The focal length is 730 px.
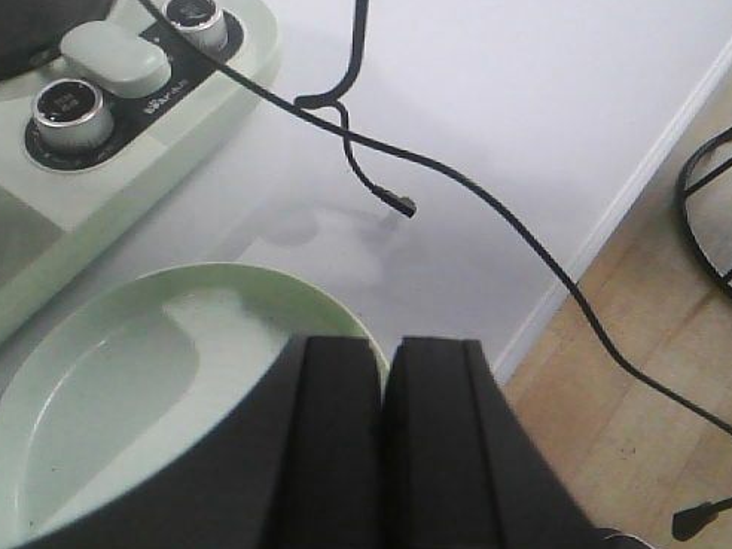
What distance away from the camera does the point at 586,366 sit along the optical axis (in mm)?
1259

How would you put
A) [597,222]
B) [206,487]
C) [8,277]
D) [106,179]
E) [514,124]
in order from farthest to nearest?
[514,124] > [597,222] > [106,179] > [8,277] > [206,487]

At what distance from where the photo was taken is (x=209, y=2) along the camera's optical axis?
0.389m

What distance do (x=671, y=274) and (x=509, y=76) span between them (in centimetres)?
100.3

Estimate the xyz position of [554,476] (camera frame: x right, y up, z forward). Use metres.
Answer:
(0.021, -0.022, 0.082)

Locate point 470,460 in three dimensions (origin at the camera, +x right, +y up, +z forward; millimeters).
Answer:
(12, -21, 84)

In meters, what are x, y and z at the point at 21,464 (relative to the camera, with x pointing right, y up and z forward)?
(-0.154, -0.085, 0.340)

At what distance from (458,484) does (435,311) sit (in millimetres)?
314

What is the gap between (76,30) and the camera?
35.6 centimetres

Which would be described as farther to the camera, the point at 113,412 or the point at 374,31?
the point at 374,31

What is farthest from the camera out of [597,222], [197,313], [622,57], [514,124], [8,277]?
[622,57]

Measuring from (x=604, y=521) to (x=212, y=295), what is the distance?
94.5 cm

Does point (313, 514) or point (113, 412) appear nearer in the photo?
point (313, 514)

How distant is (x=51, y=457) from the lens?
345 millimetres

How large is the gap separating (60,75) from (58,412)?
0.174 metres

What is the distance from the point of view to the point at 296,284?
14.81 inches

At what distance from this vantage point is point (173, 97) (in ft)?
1.246

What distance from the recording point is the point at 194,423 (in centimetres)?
35.5

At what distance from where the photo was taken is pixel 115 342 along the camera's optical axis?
0.372 meters

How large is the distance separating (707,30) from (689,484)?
870 mm

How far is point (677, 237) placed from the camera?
139.3 centimetres

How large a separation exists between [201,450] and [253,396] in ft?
0.042

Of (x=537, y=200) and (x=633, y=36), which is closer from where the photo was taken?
(x=537, y=200)
